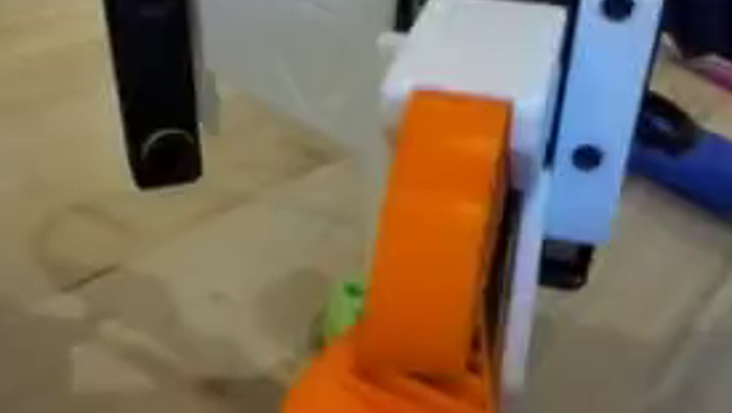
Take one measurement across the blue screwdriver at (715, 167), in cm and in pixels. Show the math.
Physical span ≈ 4.6 cm
Edges: (696, 204), (730, 141)
Apparent span = √((730 - 696)² + (204 - 141)²) = 72 px
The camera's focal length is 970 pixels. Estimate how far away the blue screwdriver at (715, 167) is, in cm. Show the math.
Depth = focal length · physical span / apparent span = 970 · 4.6 / 72 = 62.0 cm
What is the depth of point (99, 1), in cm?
66.4
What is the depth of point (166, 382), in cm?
39.1
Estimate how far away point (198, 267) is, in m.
0.456
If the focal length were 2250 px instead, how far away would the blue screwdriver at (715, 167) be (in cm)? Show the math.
Depth = focal length · physical span / apparent span = 2250 · 4.6 / 72 = 143.8 cm
